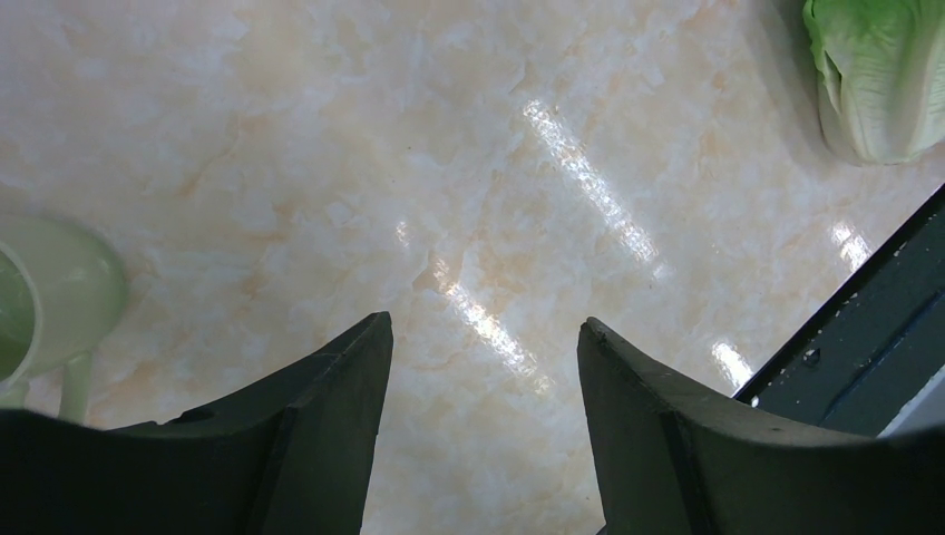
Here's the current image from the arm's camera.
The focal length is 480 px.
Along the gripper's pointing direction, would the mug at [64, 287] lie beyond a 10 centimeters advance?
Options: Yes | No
No
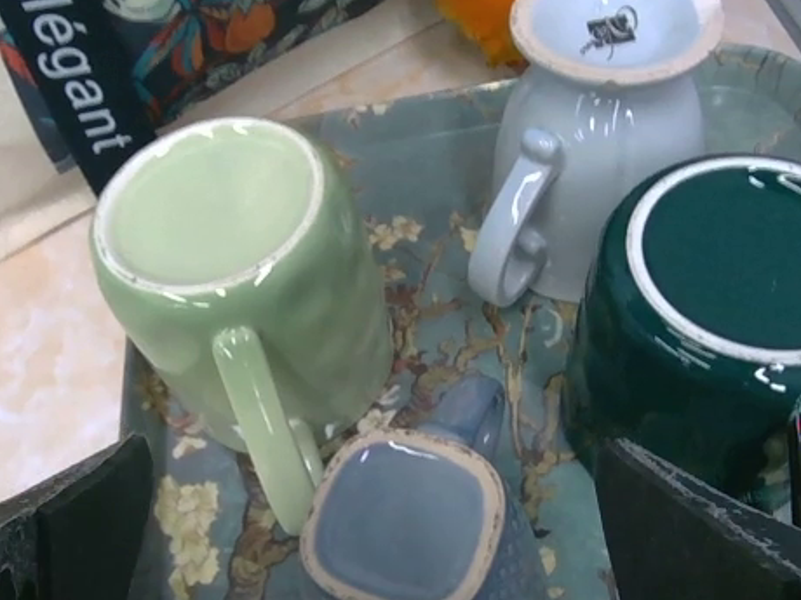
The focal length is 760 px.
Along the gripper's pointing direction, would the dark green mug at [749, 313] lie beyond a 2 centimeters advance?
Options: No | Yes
Yes
